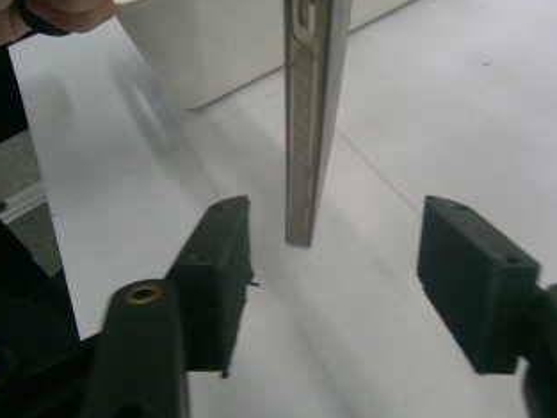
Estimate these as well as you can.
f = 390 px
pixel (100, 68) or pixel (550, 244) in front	Pixel (550, 244).
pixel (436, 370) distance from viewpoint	18 centimetres.
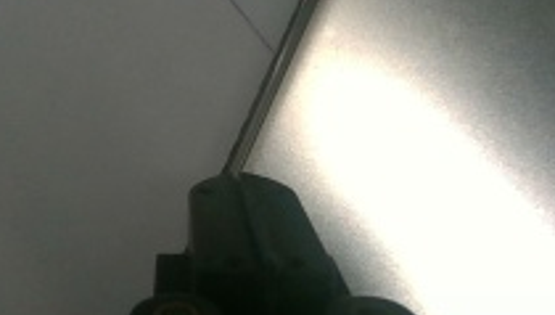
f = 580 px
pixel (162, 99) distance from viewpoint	12 centimetres.
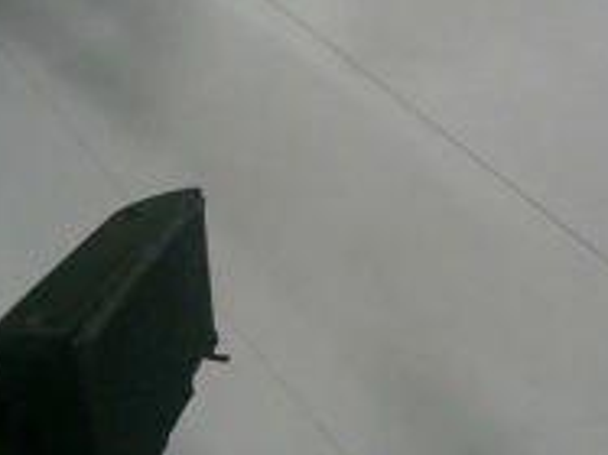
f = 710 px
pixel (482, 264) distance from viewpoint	21 centimetres.
